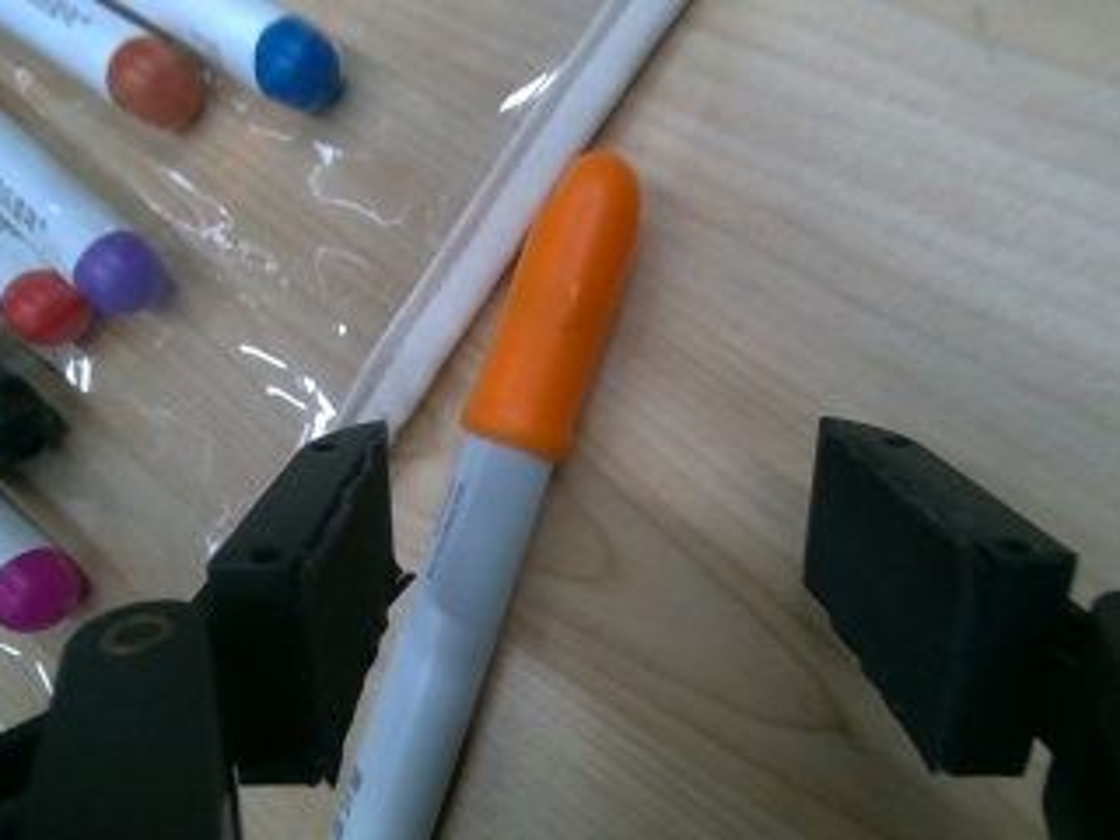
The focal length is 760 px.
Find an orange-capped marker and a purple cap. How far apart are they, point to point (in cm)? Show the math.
Orange-capped marker: pixel (526, 404), depth ~ 11.3 cm
Purple cap: pixel (29, 589), depth ~ 13.3 cm
Gap across the image ~ 9.4 cm
Depth gap = 13.3 - 11.3 = 2.0 cm
Straight-line distance = sqrt(gap across the image**2 + depth gap**2) = sqrt(9.4**2 + 2.0**2) = 9.6 cm
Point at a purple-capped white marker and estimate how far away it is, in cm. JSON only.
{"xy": [103, 257], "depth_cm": 14.1}
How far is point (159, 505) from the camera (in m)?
0.144
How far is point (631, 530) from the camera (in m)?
0.123
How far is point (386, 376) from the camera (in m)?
0.127
